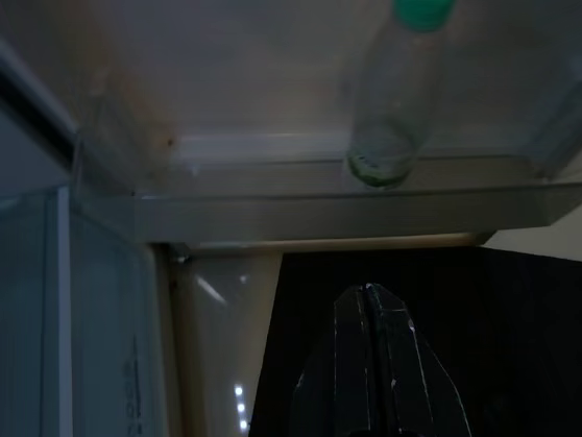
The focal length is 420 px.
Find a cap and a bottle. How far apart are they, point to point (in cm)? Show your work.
Cap: at (430, 16), depth: about 21.1 cm
Bottle: at (399, 88), depth: about 25.7 cm
Difference across the image: about 2.1 cm
Depth difference = 25.7 - 21.1 = 4.6 cm
Straight-line distance = sqrt(difference across the image^2 + depth difference^2) = sqrt(2.1^2 + 4.6^2) = 5.1 cm
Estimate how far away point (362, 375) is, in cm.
7.4
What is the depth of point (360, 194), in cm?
34.0
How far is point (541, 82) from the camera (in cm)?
35.1
